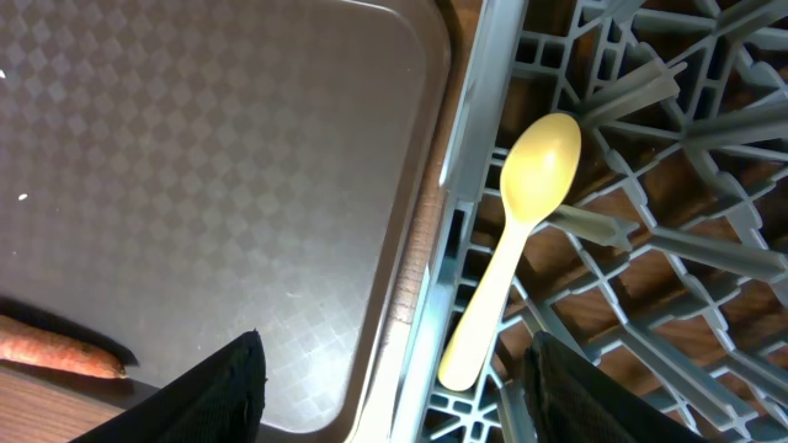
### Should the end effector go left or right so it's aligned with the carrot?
Left

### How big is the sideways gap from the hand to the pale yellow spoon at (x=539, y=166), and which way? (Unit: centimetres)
Right 6.8 centimeters

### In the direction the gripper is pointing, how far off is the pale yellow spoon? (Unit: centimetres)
Approx. 10.5 centimeters

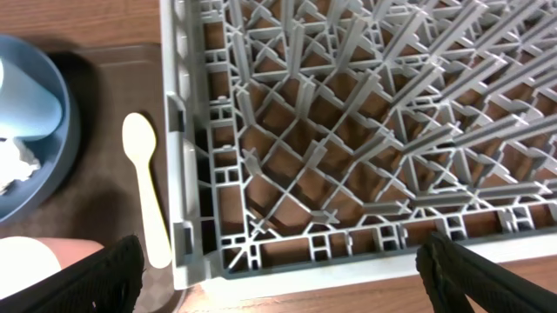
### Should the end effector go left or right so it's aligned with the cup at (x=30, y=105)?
Left

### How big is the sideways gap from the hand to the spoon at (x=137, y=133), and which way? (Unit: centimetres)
Left 14.7 centimeters

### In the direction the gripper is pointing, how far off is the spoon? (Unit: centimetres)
Approx. 20.7 centimeters

